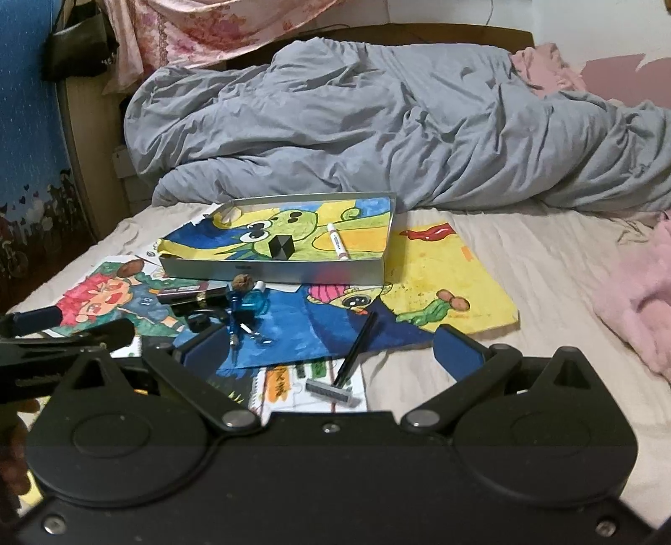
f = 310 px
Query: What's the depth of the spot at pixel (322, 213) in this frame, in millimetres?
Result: 583 millimetres.
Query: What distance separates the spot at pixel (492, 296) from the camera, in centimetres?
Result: 30.8 centimetres.
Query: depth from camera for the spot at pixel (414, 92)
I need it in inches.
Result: 26.5 inches.
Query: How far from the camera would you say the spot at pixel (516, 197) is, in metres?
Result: 0.483 metres.
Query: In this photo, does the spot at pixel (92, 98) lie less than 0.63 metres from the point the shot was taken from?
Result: No.
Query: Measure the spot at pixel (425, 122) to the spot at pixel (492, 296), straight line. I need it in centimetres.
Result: 45.0 centimetres.
